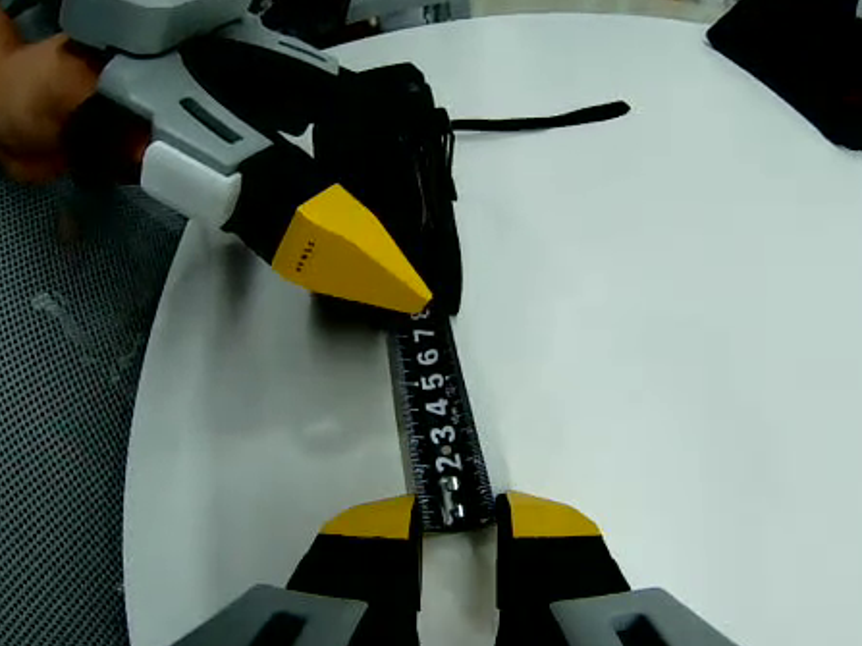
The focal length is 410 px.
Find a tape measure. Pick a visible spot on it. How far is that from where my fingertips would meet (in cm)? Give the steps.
Where the fingertips would meet: at (472, 478), depth ≈ 12.5 cm
Tape measure: at (446, 467), depth ≈ 10.9 cm
Ahead = object depth - fingertip depth = 10.9 - 12.5 = -1.6 cm
Right of the fingertips ≈ -0.8 cm
Down from the fingertips ≈ -1.2 cm
Straight-line distance = √(ahead² + right² + down²) = √((-1.6)² + (-0.8)² + (-1.2)²) = 2.2 cm
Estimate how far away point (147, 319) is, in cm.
20.6
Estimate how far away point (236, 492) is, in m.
0.131
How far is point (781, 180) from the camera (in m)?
0.199
